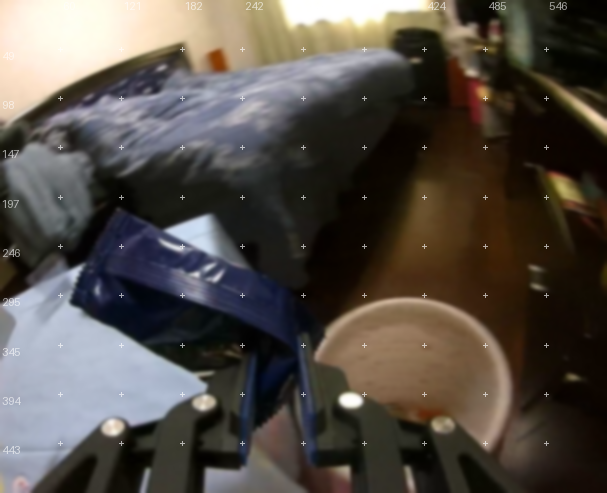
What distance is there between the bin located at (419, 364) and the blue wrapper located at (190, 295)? roughly 392 mm
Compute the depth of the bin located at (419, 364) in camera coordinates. roughly 386 mm
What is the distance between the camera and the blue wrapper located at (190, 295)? roughly 87 mm
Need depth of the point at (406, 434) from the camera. roughly 64 mm
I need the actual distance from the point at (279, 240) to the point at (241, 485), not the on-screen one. roughly 571 mm
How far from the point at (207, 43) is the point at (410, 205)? roughly 2973 mm
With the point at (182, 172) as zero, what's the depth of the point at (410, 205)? roughly 599 mm
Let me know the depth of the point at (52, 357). roughly 250 mm
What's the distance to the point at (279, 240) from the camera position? roughly 690 mm
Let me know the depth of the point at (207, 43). roughly 2693 mm
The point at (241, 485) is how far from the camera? roughly 144 mm
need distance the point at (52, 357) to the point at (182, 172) roughly 486 mm
